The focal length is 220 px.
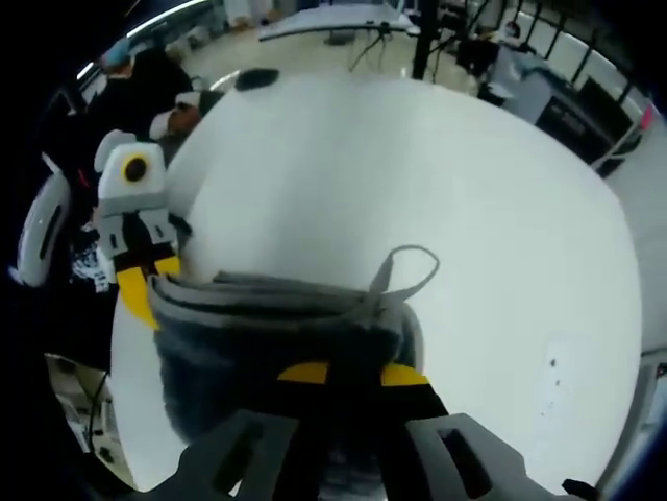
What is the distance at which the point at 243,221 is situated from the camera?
212mm

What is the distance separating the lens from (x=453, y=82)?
1.495 m

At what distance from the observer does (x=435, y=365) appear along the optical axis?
0.168 metres

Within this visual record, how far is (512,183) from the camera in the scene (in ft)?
0.772

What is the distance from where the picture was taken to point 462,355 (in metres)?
0.170

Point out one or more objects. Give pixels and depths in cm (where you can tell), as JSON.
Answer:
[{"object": "grey towel", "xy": [276, 313]}, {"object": "white table", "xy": [416, 177], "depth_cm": 22.9}]

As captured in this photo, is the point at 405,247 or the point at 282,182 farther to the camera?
the point at 282,182

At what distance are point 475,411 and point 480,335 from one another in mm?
79

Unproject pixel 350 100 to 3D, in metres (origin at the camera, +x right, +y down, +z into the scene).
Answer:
(0.002, -0.250, 0.281)

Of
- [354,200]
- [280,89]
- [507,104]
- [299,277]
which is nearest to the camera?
[299,277]

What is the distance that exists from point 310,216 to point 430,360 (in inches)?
6.91

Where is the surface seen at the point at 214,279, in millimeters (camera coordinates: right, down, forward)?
(-133, 19, 189)

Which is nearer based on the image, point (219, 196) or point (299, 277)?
point (299, 277)

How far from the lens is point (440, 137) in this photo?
0.839 feet

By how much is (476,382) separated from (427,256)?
0.134 metres

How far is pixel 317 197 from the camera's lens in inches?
8.65

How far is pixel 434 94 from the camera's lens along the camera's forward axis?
0.300 m

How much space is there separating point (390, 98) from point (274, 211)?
0.267 m
